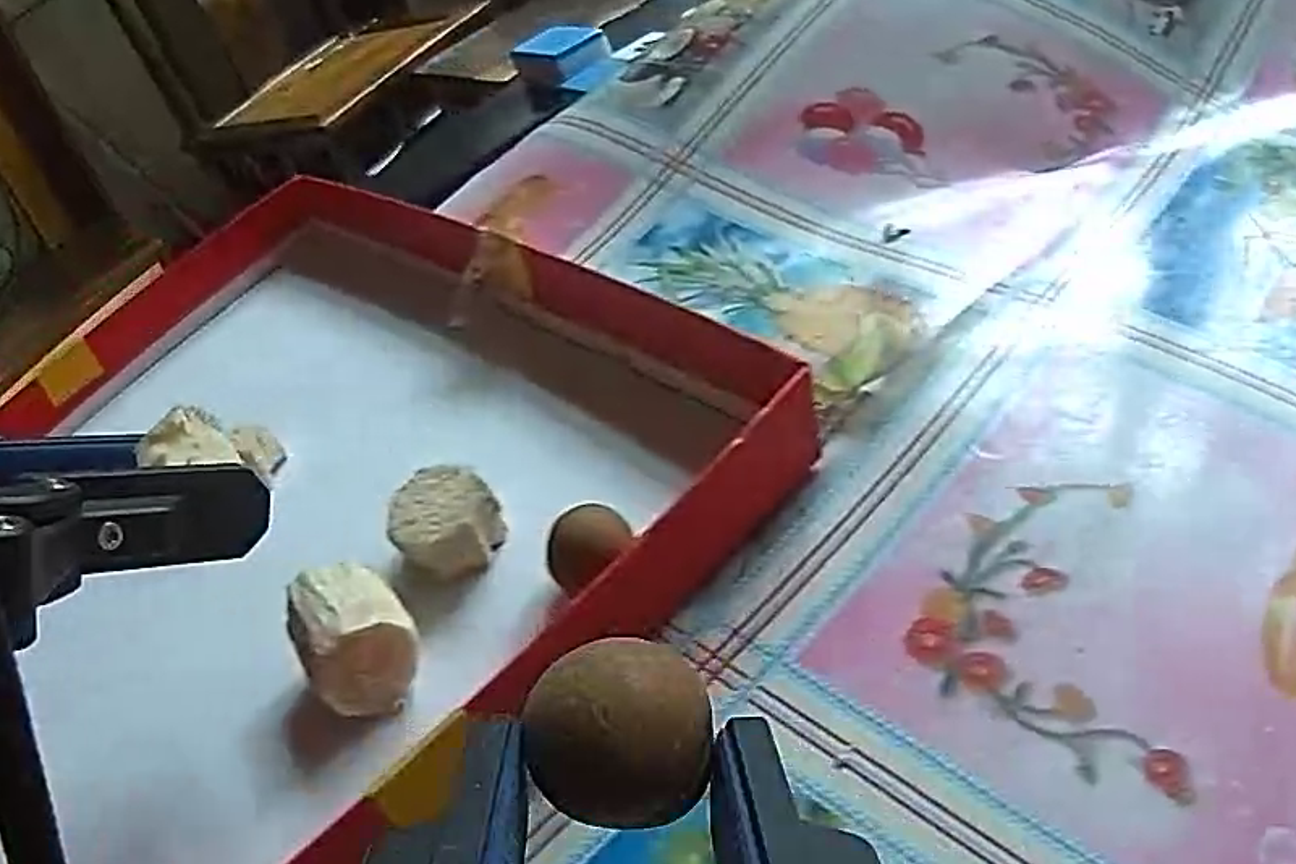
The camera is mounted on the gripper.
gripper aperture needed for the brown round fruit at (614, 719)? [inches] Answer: roughly 0.9 inches
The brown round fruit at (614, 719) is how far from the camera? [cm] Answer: roughly 11.3 centimeters
